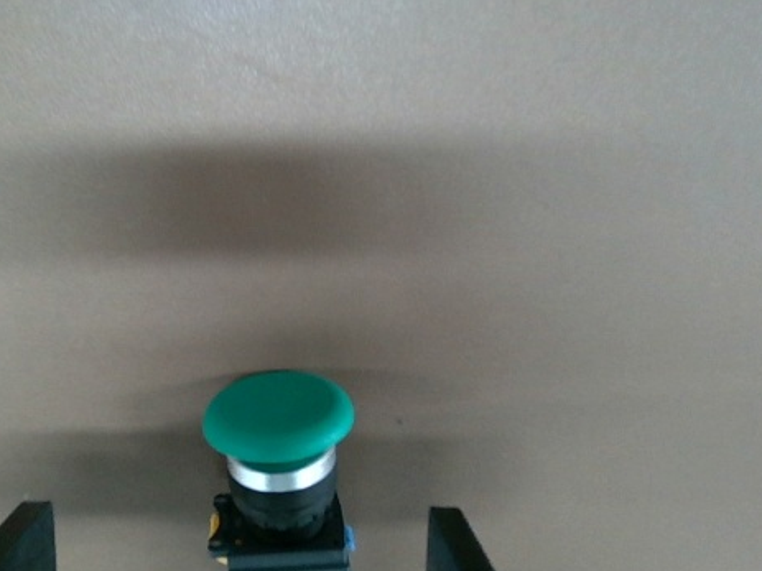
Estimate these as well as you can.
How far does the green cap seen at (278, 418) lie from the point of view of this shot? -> Estimated at 0.159 m.
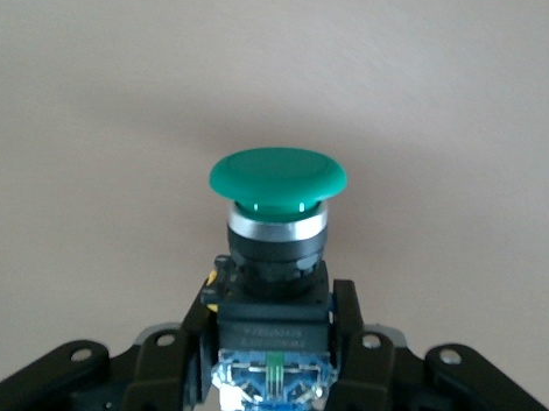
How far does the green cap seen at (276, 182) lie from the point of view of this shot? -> Estimated at 0.123 m.
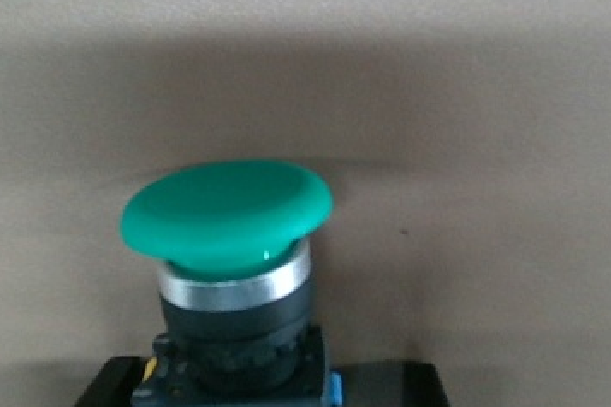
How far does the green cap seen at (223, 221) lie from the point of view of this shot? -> Estimated at 0.113 m.
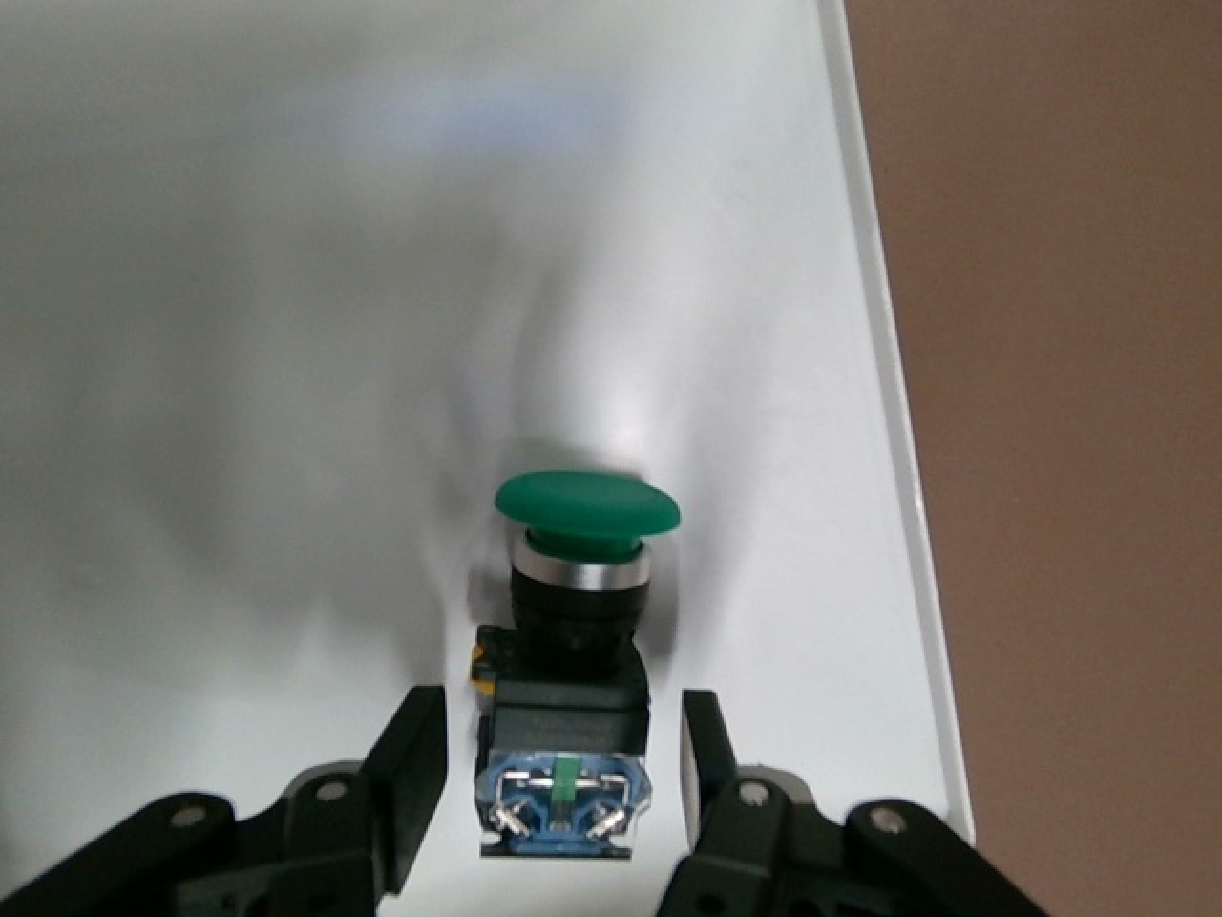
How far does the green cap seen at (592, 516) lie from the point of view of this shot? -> Estimated at 0.156 m.
